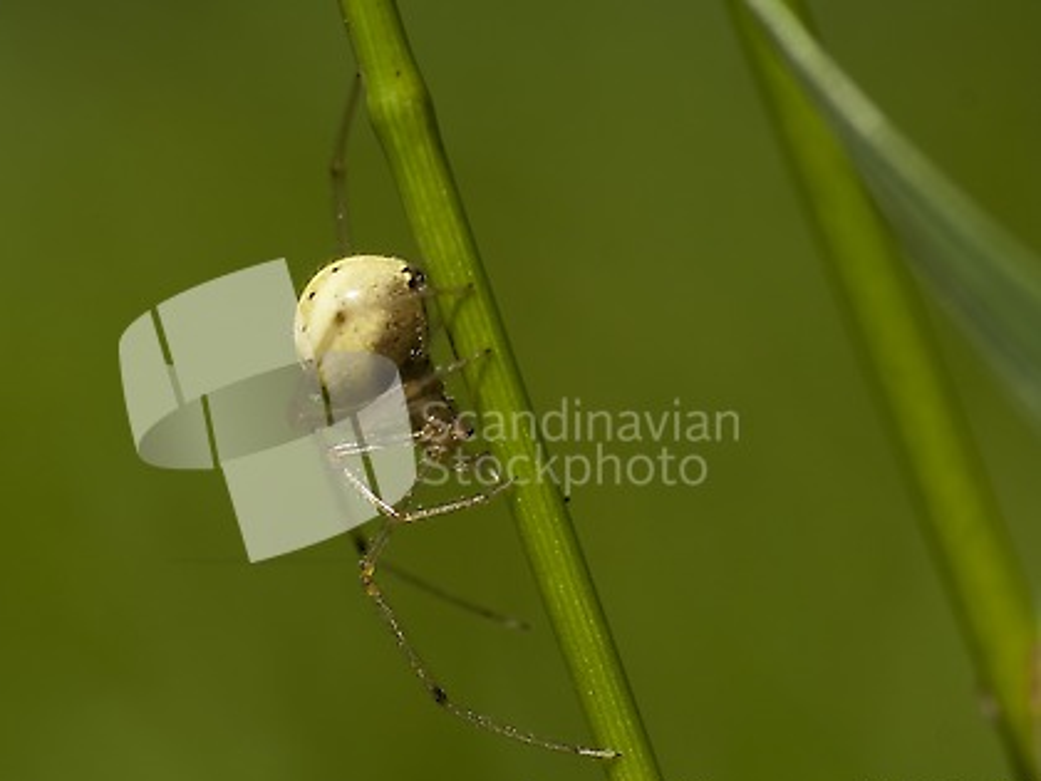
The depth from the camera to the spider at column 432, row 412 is 7.1 centimetres.
